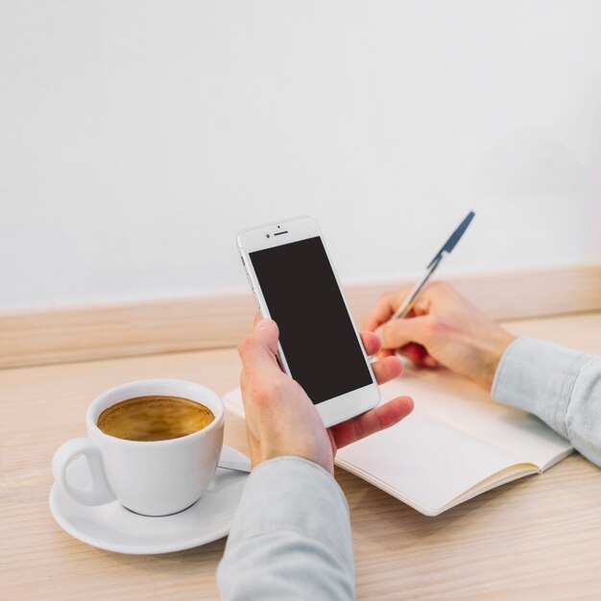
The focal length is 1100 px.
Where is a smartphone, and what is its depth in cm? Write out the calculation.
Pixel: (309, 317)
Opposite edges: (269, 225), (353, 415)
Apparent size = sqrt((353 - 269)^2 + (415 - 225)^2) = 208 px
Real size ≈ 14.6 cm
Distance from the camera = focal length * real size / apparent size = 1100 * 14.6 / 208 = 77.2 cm
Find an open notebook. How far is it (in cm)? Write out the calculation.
Pixel: (445, 444)
Opposite edges: (227, 404), (569, 447)
Apparent size = sqrt((569 - 227)^2 + (447 - 404)^2) = 345 px
Real size ≈ 24.0 cm
Distance from the camera = focal length * real size / apparent size = 1100 * 24.0 / 345 = 76.5 cm
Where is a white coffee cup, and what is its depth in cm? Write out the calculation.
Pixel: (146, 460)
Opposite edges: (56, 479), (223, 433)
Apparent size = sqrt((223 - 56)^2 + (479 - 433)^2) = 173 px
Real size ≈ 10.6 cm
Distance from the camera = focal length * real size / apparent size = 1100 * 10.6 / 173 = 67.4 cm
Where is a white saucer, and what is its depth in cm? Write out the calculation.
Pixel: (144, 527)
Opposite edges: (58, 521), (234, 510)
Apparent size = sqrt((234 - 58)^2 + (521 - 510)^2) = 176 px
Real size ≈ 10.9 cm
Distance from the camera = focal length * real size / apparent size = 1100 * 10.9 / 176 = 68.1 cm
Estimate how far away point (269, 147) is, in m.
0.95
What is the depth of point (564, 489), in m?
0.74
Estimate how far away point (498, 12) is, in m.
0.97
